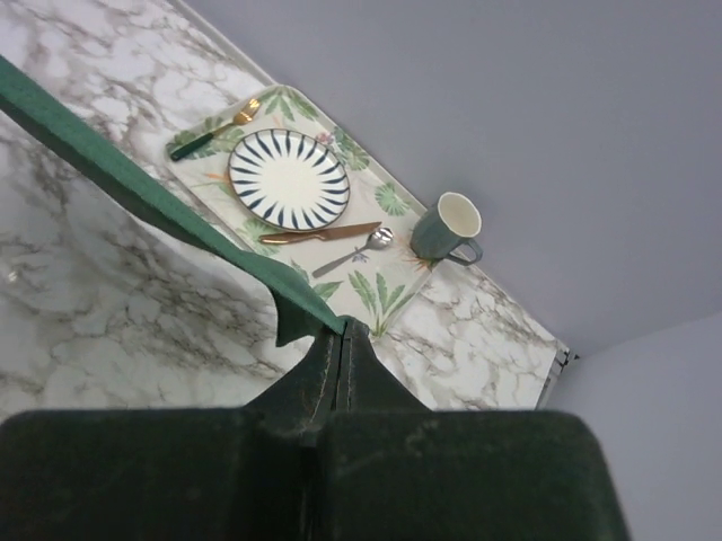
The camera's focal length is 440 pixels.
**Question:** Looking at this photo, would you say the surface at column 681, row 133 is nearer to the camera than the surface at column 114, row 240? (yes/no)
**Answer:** yes

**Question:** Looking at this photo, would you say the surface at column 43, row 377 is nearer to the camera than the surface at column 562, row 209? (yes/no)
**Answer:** yes

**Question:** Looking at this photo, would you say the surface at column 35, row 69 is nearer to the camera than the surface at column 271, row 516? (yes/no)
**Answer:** no

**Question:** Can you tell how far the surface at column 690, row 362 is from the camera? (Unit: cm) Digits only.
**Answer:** 59.9

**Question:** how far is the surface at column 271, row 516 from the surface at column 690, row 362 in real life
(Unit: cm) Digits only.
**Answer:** 72.3

